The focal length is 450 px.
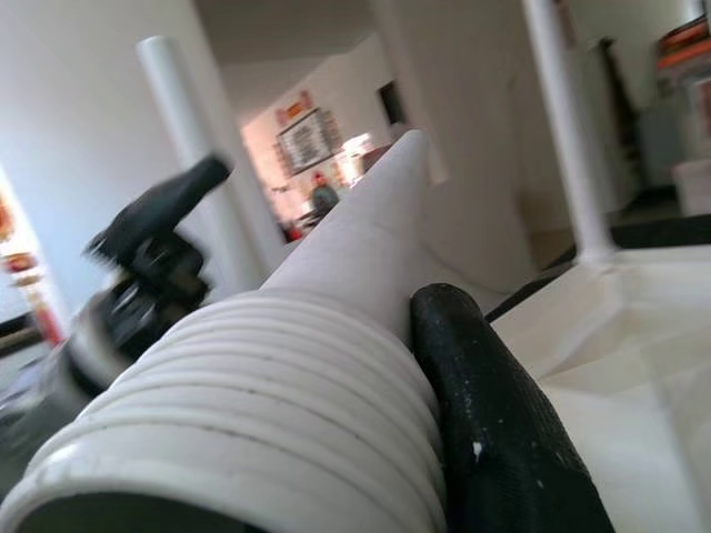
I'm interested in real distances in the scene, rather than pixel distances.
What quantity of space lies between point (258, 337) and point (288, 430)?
0.056ft

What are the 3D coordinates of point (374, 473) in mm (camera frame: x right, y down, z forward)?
(3, 30, 63)

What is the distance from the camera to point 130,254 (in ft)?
0.755

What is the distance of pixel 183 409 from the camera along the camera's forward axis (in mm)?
62

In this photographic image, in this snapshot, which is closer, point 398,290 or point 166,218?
point 398,290

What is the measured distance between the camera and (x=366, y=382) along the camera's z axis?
0.232 ft

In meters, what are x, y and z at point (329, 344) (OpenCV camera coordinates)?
(-0.004, 0.013, 0.073)

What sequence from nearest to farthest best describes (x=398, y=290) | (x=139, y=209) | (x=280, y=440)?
(x=280, y=440) < (x=398, y=290) < (x=139, y=209)

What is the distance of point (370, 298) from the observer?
84 mm

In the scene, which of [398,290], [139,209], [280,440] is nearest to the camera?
[280,440]

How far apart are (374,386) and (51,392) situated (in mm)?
275

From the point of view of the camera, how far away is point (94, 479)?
0.180ft

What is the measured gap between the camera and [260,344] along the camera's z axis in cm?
7.2

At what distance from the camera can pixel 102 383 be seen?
0.252 meters

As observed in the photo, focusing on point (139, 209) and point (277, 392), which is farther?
point (139, 209)

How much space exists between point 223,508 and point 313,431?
0.050 feet

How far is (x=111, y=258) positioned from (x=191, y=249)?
0.041 meters

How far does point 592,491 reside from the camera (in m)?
0.062

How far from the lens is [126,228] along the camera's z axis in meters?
0.227

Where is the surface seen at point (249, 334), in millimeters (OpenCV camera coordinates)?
(-17, 12, 74)

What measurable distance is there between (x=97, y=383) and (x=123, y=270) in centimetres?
7.2

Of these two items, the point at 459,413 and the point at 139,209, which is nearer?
the point at 459,413

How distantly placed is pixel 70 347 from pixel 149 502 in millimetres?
238
